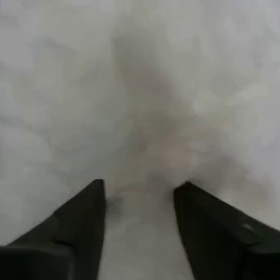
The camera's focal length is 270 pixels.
Please estimate how far the cloth at (x=178, y=94) lies ahead of the gripper tips along its pointing axis. Measure in m. Round it. Tell me briefly.

Roughly 0.03 metres.

by how far is the cloth at (x=178, y=94) above or below the gripper axis in the wrist cam image
Measure in m. Round it. Answer in a sentence.

Move 0.04 metres up.

For alignment with the cloth at (x=178, y=94), what lateral step should the arm take? Measure in m. Round it. Tell me briefly.

Best guess: 0.02 metres right.

